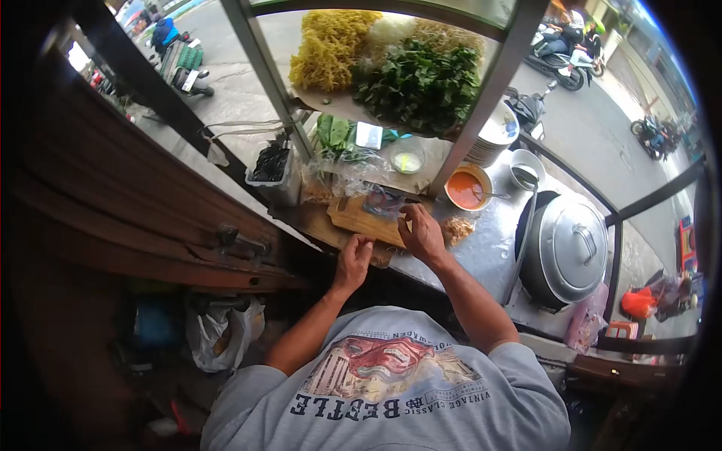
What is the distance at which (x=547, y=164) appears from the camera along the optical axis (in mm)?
1936

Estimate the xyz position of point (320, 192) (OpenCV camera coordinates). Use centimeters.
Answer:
(-10.9, -7.7, 65.9)

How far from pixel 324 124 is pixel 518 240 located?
0.674 m

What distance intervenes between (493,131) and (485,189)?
172mm

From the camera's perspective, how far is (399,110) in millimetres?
372

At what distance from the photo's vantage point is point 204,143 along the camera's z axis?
1.160 ft

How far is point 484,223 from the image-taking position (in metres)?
0.628

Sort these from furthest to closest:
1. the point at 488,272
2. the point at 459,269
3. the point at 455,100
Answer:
the point at 488,272 → the point at 459,269 → the point at 455,100

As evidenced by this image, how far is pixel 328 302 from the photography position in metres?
0.447

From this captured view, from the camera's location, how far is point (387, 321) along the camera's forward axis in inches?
17.48

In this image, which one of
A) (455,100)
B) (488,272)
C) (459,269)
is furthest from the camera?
(488,272)

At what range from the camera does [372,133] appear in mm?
638

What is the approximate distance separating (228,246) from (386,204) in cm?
42.0

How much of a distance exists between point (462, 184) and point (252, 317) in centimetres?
72.2

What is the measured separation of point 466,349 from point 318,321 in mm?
293

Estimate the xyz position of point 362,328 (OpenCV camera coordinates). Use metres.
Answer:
(0.008, 0.211, 0.416)

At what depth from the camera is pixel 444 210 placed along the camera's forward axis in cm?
68.4

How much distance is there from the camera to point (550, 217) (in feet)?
1.695

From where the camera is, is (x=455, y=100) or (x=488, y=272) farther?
(x=488, y=272)

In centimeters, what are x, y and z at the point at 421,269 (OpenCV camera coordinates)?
(17.1, 13.6, 60.8)

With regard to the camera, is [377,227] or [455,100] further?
[377,227]

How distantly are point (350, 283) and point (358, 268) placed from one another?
35 mm
